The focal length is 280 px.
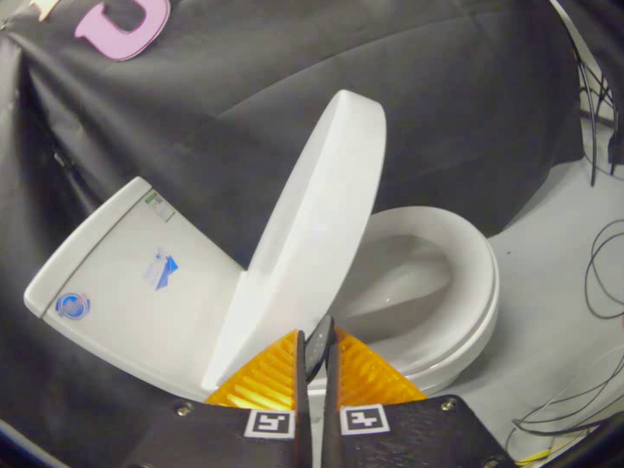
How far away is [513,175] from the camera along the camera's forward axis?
2.035 feet

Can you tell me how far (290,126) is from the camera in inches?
24.87

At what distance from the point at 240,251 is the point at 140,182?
0.51 m

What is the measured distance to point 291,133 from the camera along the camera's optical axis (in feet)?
2.12

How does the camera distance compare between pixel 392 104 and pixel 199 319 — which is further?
pixel 392 104

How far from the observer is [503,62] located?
0.41 metres

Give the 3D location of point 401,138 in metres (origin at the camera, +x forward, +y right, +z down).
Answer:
(0.611, 0.212, -0.258)

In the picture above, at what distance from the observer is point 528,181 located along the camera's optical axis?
0.62 m

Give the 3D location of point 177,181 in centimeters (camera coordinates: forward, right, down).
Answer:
(76.8, -40.4, -18.1)

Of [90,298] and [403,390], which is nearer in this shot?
[403,390]

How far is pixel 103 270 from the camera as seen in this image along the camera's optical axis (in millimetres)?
339

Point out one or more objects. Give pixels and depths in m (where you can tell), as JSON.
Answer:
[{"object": "lid", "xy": [308, 242]}, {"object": "pale floor", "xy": [554, 250], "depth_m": 0.534}]

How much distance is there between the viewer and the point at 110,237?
1.224 ft

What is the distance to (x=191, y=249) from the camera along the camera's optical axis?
1.766 ft

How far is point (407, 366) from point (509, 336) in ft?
1.26

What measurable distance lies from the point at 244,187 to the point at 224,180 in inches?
2.44

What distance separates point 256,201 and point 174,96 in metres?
0.42

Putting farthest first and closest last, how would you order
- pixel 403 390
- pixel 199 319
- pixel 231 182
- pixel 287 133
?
1. pixel 231 182
2. pixel 287 133
3. pixel 199 319
4. pixel 403 390
